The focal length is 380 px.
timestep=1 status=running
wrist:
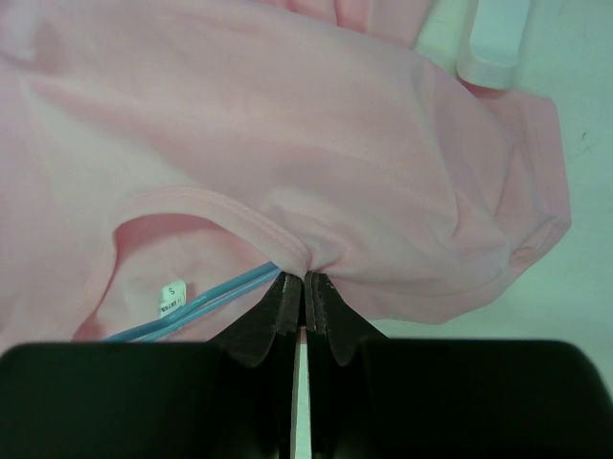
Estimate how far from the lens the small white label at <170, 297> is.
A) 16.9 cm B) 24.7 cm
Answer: B
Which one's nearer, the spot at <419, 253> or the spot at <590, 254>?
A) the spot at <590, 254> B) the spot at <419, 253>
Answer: B
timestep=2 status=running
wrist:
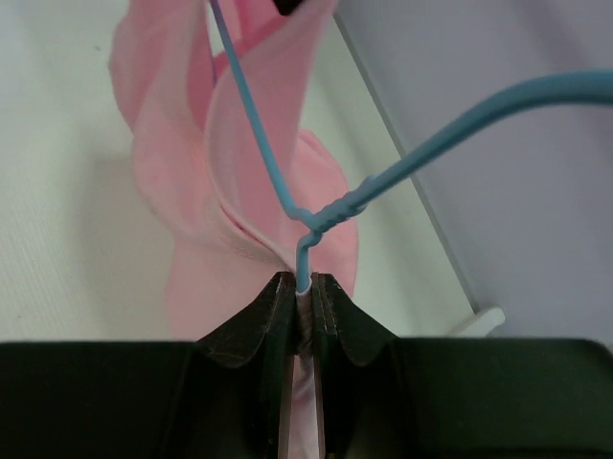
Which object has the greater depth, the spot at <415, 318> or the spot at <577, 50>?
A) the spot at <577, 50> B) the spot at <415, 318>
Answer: B
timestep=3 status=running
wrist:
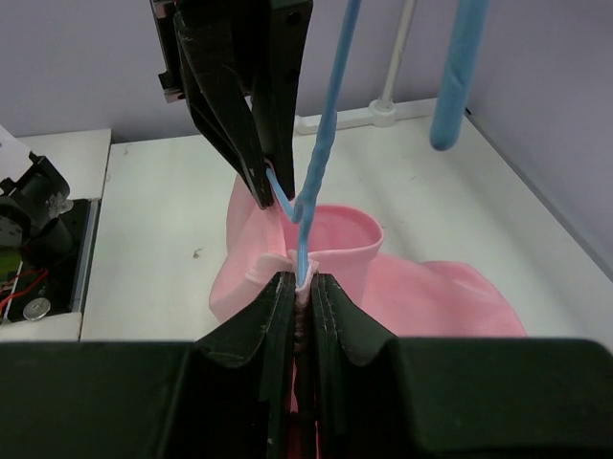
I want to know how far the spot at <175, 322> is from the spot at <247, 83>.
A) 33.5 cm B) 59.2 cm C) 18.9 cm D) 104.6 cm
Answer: A
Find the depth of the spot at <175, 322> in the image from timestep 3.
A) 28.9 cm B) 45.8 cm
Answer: B
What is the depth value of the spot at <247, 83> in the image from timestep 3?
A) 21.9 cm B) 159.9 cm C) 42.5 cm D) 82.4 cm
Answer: A
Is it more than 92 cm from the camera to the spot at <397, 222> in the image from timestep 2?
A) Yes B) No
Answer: B
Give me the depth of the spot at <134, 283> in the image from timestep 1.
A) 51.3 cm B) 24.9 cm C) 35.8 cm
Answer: B
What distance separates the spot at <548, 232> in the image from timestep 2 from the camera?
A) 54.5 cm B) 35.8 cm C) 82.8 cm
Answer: A
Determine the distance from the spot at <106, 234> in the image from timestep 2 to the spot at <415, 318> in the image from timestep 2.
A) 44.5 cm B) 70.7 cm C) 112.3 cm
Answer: A
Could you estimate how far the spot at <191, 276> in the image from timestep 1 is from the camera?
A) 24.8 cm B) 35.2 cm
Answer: A
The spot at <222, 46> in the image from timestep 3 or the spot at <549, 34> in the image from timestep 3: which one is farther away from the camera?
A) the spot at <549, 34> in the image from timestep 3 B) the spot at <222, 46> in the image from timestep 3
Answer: A
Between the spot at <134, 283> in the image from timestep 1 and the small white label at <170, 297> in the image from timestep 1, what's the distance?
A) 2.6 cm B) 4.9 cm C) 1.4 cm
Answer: A
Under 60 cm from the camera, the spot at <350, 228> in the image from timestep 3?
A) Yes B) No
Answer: A
